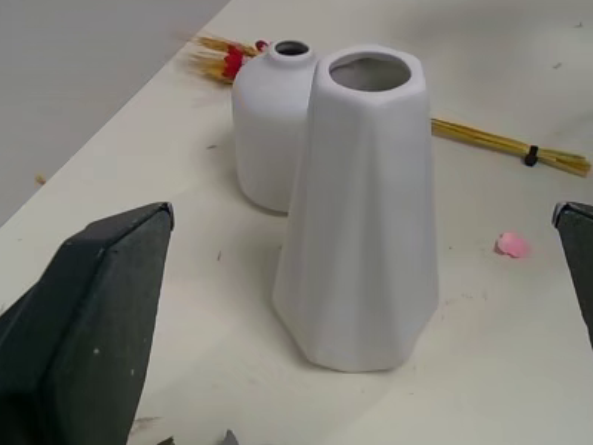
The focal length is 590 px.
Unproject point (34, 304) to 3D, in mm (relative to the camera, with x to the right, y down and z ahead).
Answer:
(-30, 9, 68)

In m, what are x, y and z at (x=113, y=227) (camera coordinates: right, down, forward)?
(-0.026, 0.001, 0.085)

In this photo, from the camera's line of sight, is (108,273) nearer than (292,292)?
Yes

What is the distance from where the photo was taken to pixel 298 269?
0.828 feet

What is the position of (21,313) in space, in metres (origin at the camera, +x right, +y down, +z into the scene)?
(-0.031, 0.010, 0.067)

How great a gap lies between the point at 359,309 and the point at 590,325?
161mm

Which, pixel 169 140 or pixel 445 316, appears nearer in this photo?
pixel 445 316

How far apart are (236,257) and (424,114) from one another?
0.510 ft

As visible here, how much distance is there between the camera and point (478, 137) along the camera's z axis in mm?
397

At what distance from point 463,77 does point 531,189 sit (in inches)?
5.49

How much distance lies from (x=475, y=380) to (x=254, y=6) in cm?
43.8

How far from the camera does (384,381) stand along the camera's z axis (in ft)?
0.909

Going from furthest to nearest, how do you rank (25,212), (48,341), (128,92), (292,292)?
(128,92)
(25,212)
(292,292)
(48,341)

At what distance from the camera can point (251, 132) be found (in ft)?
1.042

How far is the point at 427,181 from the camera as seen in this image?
0.230 meters

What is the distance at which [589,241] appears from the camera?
0.298 ft

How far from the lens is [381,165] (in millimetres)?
212

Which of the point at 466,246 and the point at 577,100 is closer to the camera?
the point at 466,246

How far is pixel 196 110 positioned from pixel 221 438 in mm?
259

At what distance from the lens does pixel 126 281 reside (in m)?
0.080

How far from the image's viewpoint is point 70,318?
0.066m

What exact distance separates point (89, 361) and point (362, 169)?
15.6 cm

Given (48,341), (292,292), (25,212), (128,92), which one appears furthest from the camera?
(128,92)
